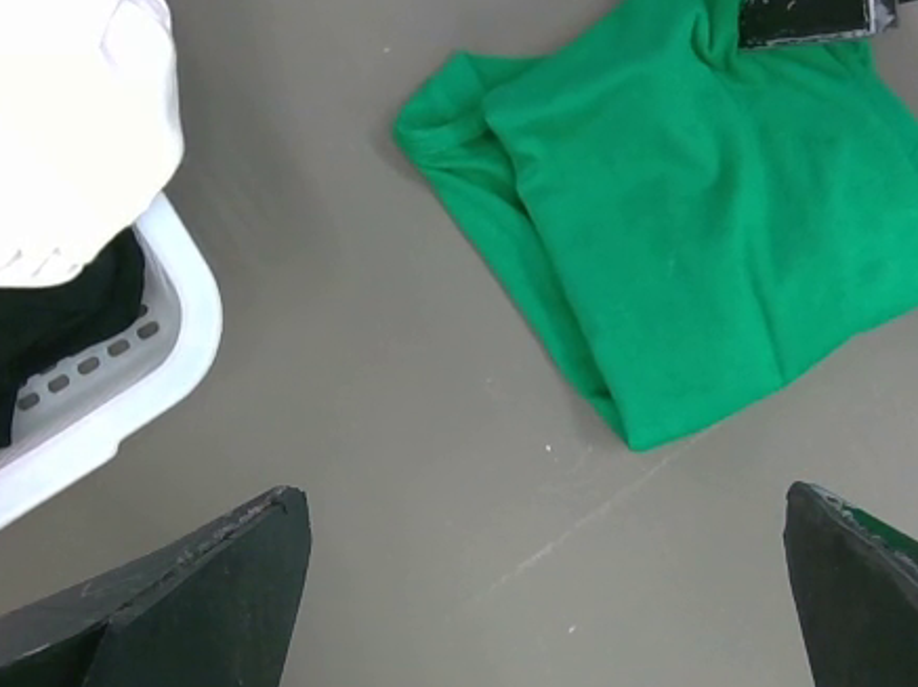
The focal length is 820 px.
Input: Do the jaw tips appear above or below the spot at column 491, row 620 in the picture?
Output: The jaw tips appear above the spot at column 491, row 620 in the picture.
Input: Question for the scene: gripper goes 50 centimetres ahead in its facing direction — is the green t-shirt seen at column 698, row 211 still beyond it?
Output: no
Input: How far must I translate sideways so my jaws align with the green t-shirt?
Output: My estimate is 7.2 centimetres right.
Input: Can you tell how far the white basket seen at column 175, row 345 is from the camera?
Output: It's about 29.4 centimetres away.
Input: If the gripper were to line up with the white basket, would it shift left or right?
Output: For the white basket, it's left.
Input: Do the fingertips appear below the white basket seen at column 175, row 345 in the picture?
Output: Yes.
